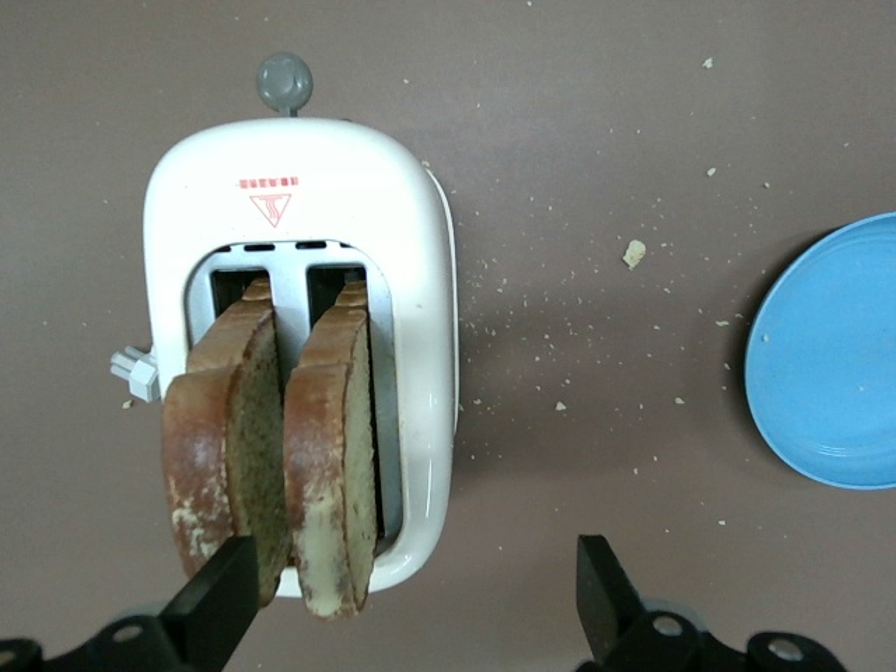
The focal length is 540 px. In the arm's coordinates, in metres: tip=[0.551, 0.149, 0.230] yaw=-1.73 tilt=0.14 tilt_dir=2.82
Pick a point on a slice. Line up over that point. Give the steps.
Slice: pixel (328, 433)
Spot straight below the gripper: (433, 438)
Gap right in the picture ~ -0.028 m
Gap up in the picture ~ 0.033 m
Picture right, in the arm's axes = (cos(yaw), sin(yaw)) = (cos(-1.73), sin(-1.73)) = (-0.159, -0.987)
Picture up, in the arm's axes = (-sin(yaw), cos(yaw)) = (0.987, -0.159)
Move = gap right * picture right + gap up * picture up = -0.028 * (-0.159, -0.987) + 0.033 * (0.987, -0.159) = (0.037, 0.022) m
Target = tip + move = (0.551, 0.149) + (0.037, 0.022) = (0.588, 0.171) m
Length of the move = sqrt(0.037**2 + 0.022**2) = 0.043 m
Lined up before moving (within 0.02 m)? 0.043 >= 0.02, so no
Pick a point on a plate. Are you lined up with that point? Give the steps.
Plate: pixel (819, 370)
Spot straight below the gripper: (433, 438)
Gap right in the picture ~ 0.273 m
Gap up in the picture ~ -0.018 m, after correcting for the viewing angle (in raw pixels, the point is above the landing spot)
Picture right, in the arm's axes = (cos(yaw), sin(yaw)) = (cos(-1.73), sin(-1.73)) = (-0.159, -0.987)
Picture up, in the arm's axes = (-sin(yaw), cos(yaw)) = (0.987, -0.159)
Move = gap right * picture right + gap up * picture up = 0.273 * (-0.159, -0.987) + (-0.018) * (0.987, -0.159) = (-0.061, -0.267) m
Target = tip + move = (0.551, 0.149) + (-0.061, -0.267) = (0.490, -0.118) m
Length of the move = sqrt((-0.061)**2 + (-0.267)**2) = 0.274 m
Lined up (within 0.02 m)? 0.274 >= 0.02, so no
